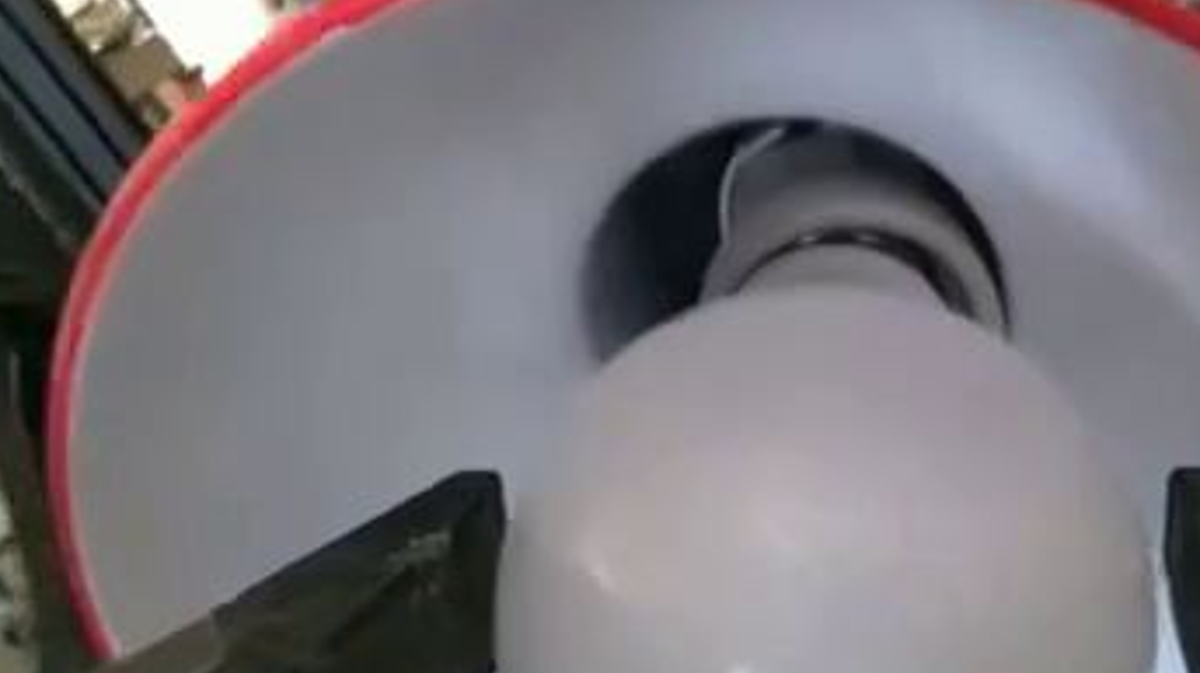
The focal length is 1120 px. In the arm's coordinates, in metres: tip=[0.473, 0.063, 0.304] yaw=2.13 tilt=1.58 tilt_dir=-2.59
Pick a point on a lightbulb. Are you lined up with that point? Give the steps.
Lightbulb: at (825, 625)
Going straight down, the gripper lands at: (846, 532)
Offset right in the image ≈ -0.001 m
Offset up in the image ≈ -0.023 m
Image right, in the arm's axes = (cos(yaw), sin(yaw)) = (cos(2.13), sin(2.13)) = (-0.531, 0.848)
Image up, in the arm's axes = (-sin(yaw), cos(yaw)) = (-0.848, -0.531)
Move = offset right × image right + offset up × image up = -0.001 × (-0.531, 0.848) + (-0.023) × (-0.848, -0.531) = (0.020, 0.011) m
Goal = tip + move = (0.473, 0.063) + (0.020, 0.011) = (0.493, 0.074) m
Length of the move = √(0.020² + 0.011²) = 0.023 m
Lined up (within 0.02 m)? 0.023 ≥ 0.02, so no
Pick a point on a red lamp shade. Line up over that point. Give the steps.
Red lamp shade: at (322, 235)
Going straight down, the gripper lands at: (846, 532)
Offset right in the image ≈ -0.029 m
Offset up in the image ≈ 0.006 m
Image right, in the arm's axes = (cos(yaw), sin(yaw)) = (cos(2.13), sin(2.13)) = (-0.531, 0.848)
Image up, in the arm's axes = (-sin(yaw), cos(yaw)) = (-0.848, -0.531)
Move = offset right × image right + offset up × image up = -0.029 × (-0.531, 0.848) + 0.006 × (-0.848, -0.531) = (0.010, -0.028) m
Goal = tip + move = (0.473, 0.063) + (0.010, -0.028) = (0.483, 0.035) m
Length of the move = √(0.010² + (-0.028)²) = 0.030 m
Lined up already (within 0.02 m)? 0.030 ≥ 0.02, so no
